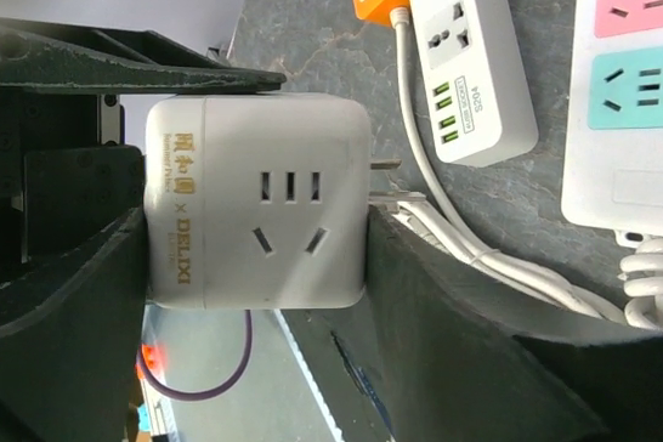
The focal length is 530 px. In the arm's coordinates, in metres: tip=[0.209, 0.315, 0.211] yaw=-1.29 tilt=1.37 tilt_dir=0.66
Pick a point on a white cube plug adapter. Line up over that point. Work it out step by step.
White cube plug adapter: at (255, 197)
Going straight down, the gripper lands at: (633, 243)
Error right in the picture ≈ 0.016 m (as if seen from straight overhead; perspective puts the point's pixel left of the landing spot)
Error up in the picture ≈ 0.003 m
Picture right, in the arm's axes = (cos(yaw), sin(yaw)) = (cos(-1.29), sin(-1.29)) = (0.277, -0.961)
Picture up, in the arm's axes = (-sin(yaw), cos(yaw)) = (0.961, 0.277)
Move = error right · picture right + error up · picture up = 0.016 · (0.277, -0.961) + 0.003 · (0.961, 0.277) = (0.007, -0.015) m
New position = tip + move = (0.209, 0.315) + (0.007, -0.015) = (0.216, 0.300) m
Length of the move = √(0.007² + (-0.015)²) = 0.017 m
Lined up already (within 0.02 m)? 0.017 < 0.02, so yes
